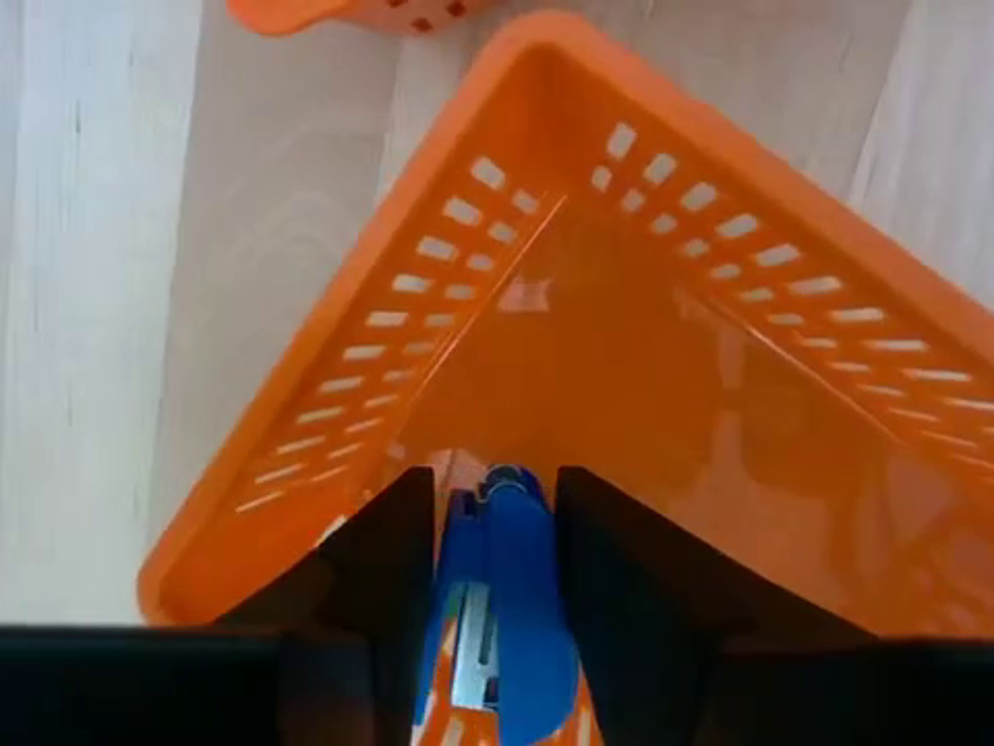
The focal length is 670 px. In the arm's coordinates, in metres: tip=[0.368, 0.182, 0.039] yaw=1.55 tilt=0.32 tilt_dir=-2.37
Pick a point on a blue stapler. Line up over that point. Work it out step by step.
Blue stapler: at (498, 601)
Going straight down, the gripper lands at: (492, 497)
Error right in the image ≈ 0.003 m
Error up in the image ≈ -0.010 m
Image right, in the arm's axes = (cos(yaw), sin(yaw)) = (cos(1.55), sin(1.55)) = (0.021, 1.000)
Image up, in the arm's axes = (-sin(yaw), cos(yaw)) = (-1.000, 0.021)
Move = error right * image right + error up * image up = 0.003 * (0.021, 1.000) + (-0.010) * (-1.000, 0.021) = (0.010, 0.003) m
Target = tip + move = (0.368, 0.182) + (0.010, 0.003) = (0.378, 0.185) m
Distance to move = sqrt(0.010^2 + 0.003^2) = 0.010 m
Already lined up (within 0.02 m)? 0.010 < 0.02, so yes
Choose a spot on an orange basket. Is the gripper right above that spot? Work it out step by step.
Orange basket: at (694, 374)
Going straight down, the gripper lands at: (492, 497)
Error right in the image ≈ 0.036 m
Error up in the image ≈ 0.016 m
Image right, in the arm's axes = (cos(yaw), sin(yaw)) = (cos(1.55), sin(1.55)) = (0.021, 1.000)
Image up, in the arm's axes = (-sin(yaw), cos(yaw)) = (-1.000, 0.021)
Move = error right * image right + error up * image up = 0.036 * (0.021, 1.000) + 0.016 * (-1.000, 0.021) = (-0.015, 0.036) m
Target = tip + move = (0.368, 0.182) + (-0.015, 0.036) = (0.353, 0.218) m
Distance to move = sqrt((-0.015)^2 + 0.036^2) = 0.039 m
Lined up (within 0.02 m)? 0.039 >= 0.02, so no
